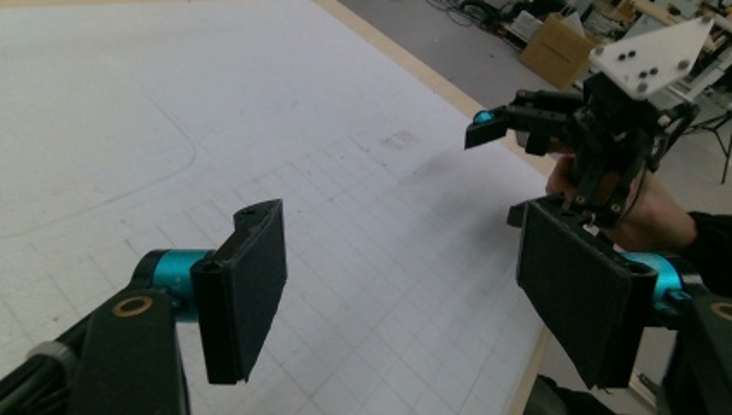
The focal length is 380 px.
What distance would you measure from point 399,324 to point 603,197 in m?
0.177

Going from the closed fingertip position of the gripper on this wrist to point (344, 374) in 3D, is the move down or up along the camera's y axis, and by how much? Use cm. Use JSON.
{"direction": "down", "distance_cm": 9.1}

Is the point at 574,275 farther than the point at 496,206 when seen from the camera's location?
No

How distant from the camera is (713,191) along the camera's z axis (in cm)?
249.5

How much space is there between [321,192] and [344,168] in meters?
0.042

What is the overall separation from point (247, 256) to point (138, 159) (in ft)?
0.783

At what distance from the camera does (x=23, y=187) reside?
8.78 inches

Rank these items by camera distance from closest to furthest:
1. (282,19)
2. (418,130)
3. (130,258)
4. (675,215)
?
(130,258) < (675,215) < (418,130) < (282,19)

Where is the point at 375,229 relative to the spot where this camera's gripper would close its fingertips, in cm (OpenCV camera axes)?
(-0.2, 1.0, 19.4)

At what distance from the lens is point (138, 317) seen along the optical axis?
0.202 ft

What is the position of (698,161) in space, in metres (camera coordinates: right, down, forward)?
(2.505, -0.344, 2.803)

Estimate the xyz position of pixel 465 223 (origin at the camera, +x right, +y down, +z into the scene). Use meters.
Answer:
(0.094, 0.016, 0.355)

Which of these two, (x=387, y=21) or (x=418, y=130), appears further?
(x=387, y=21)

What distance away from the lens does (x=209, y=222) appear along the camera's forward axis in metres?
0.254

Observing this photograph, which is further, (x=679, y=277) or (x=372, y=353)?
(x=372, y=353)

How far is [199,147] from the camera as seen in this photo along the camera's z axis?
29.4 centimetres

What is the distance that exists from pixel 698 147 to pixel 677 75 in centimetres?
374.6

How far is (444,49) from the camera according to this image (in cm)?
249.3

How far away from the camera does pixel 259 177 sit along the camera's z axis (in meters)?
0.297

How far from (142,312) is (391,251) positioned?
24.3 cm

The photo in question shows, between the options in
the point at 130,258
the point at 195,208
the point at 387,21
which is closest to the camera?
the point at 130,258

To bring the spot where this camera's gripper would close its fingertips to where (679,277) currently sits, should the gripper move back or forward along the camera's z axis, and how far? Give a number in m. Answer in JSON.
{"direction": "back", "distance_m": 0.040}

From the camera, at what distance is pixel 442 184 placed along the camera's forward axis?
1.257ft

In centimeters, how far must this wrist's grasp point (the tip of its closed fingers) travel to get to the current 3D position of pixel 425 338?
17.0

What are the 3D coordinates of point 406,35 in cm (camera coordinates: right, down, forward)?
(26.1, -111.0, 241.4)

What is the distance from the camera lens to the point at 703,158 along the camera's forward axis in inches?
113.37

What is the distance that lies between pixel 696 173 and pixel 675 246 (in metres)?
3.073
